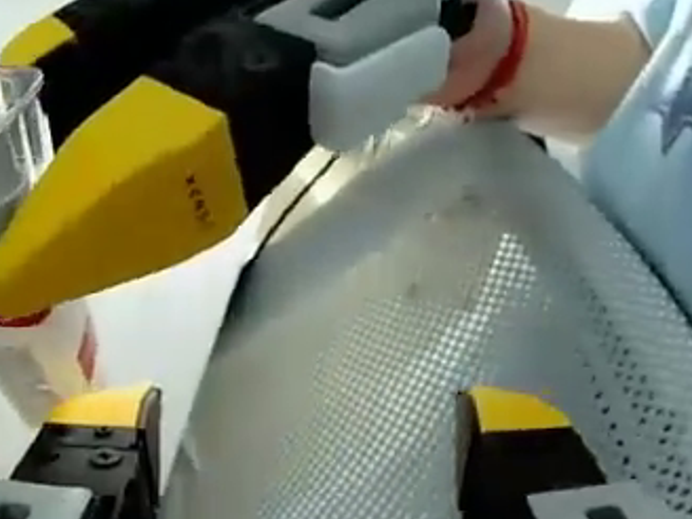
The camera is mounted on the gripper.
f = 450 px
the spot at column 222, row 77 distance to camera:
0.065 m
measured depth of the spot at column 349, row 266:
0.216 m
which nearer the spot at column 241, row 260 vs the spot at column 231, row 380:
the spot at column 231, row 380
the spot at column 209, row 129 distance from lens:
0.060 m
farther from lens, the spot at column 496, row 1 or the spot at column 555, row 60:
the spot at column 555, row 60
the spot at column 349, row 266 to the spot at column 222, row 77 dist:
0.156 m
